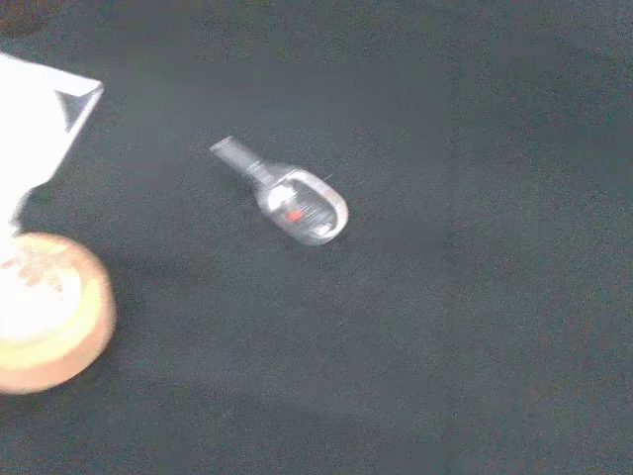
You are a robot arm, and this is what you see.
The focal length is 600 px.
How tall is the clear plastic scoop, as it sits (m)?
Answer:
0.026 meters
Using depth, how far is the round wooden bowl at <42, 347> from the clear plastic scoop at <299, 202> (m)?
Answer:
0.175 meters
